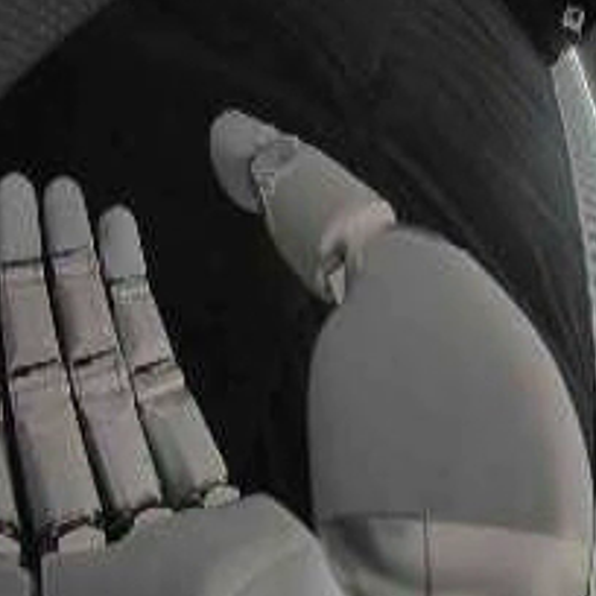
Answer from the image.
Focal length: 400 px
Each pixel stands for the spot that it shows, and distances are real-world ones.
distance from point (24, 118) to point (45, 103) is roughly 0.8 inches
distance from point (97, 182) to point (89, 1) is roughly 5.0 inches
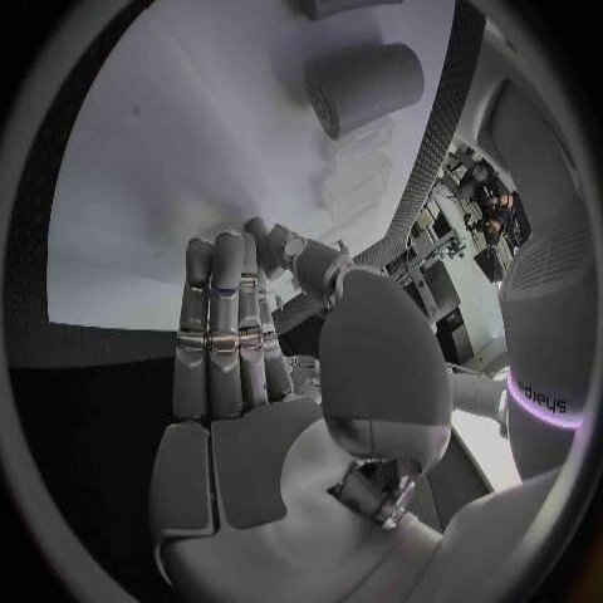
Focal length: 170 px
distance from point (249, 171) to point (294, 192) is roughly 1.9 inches
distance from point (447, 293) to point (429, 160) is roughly 52.5 inches
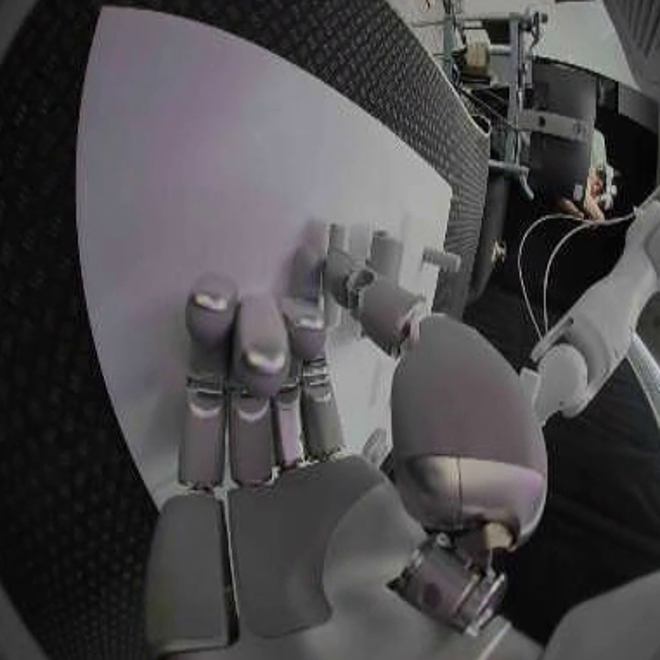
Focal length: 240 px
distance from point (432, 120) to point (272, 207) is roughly 8.9 inches
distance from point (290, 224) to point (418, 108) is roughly 7.2 inches
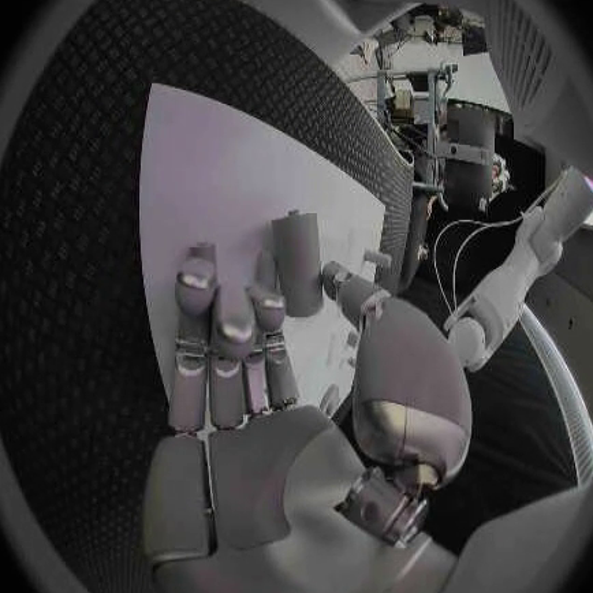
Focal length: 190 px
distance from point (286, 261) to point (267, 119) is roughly 3.5 inches
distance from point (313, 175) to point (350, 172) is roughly 3.4 inches
